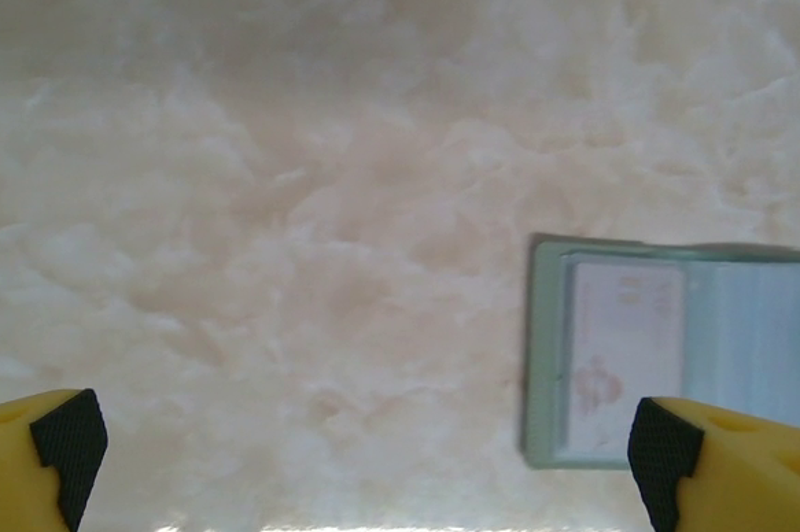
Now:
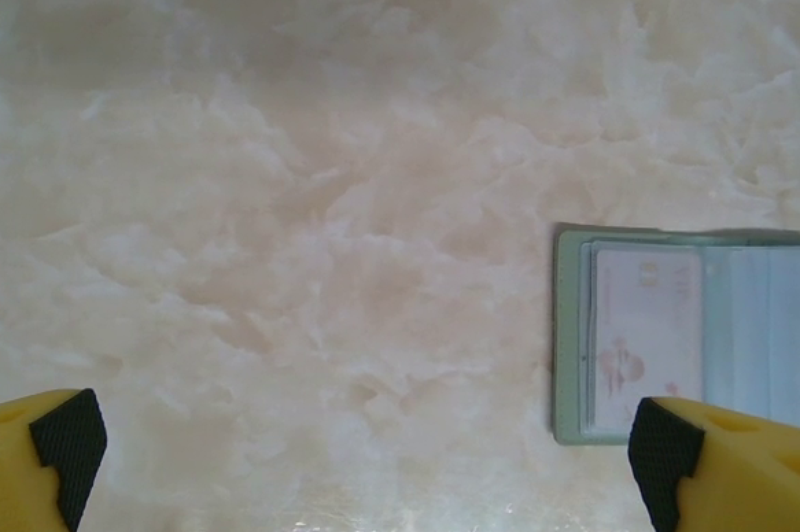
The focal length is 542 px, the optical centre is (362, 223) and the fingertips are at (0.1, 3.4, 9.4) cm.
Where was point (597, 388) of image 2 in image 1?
[572, 409]
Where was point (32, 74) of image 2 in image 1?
out of view
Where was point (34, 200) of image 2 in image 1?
out of view
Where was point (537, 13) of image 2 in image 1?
[520, 8]
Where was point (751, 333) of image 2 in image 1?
[734, 354]
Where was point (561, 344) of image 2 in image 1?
[536, 362]
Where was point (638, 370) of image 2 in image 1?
[615, 391]
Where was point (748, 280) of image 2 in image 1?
[733, 298]
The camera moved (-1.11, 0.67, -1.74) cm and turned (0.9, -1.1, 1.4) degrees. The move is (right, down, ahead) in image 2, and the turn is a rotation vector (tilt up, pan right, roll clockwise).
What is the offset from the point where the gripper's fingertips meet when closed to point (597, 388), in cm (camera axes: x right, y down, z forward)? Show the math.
In image 1: (572, 409)
Lens distortion: small
With the camera's turn undone = (572, 409) rotated by (-0.9, 1.1, -1.4) degrees = (590, 415)
Shift in y = 415 − 388 = 27 px
Pixels from centre = 415 − 223 = 192 px
Depth = (focal length × move down − pixels from centre × move ahead) / shift = (542 × 0.67 − 192 × (-1.74)) / 27 = (363.14 − (-334.08)) / 27 = 697.22 / 27 = 25.8 cm
Right of the camera = (x − centre x) × depth / focal length = (597 − 362) × 25.8 / 542 = 11.2 cm
Down from the camera = (y − centre y) × depth / focal length = (388 − 223) × 25.8 / 542 = 7.9 cm
Offset = (right, down, depth) − fingertips = (11.2, 7.9, 25.8) − (0.1, 3.4, 9.4) = (11.1, 4.5, 16.4) cm
Would closing now pinch that exact spot? no
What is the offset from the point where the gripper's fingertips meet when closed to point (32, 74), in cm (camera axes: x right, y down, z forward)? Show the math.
In image 1: out of view, so can't triangulate
Depth by eye ≈ 26.0 cm
Right of the camera ≈ -16.1 cm
Down from the camera ≈ -7.3 cm
Offset = (right, down, depth) − fingertips = (-16.1, -7.3, 26.0) − (0.1, 3.4, 9.4) = (-16.2, -10.7, 16.6) cm
Would closing now pinch that exact spot? no
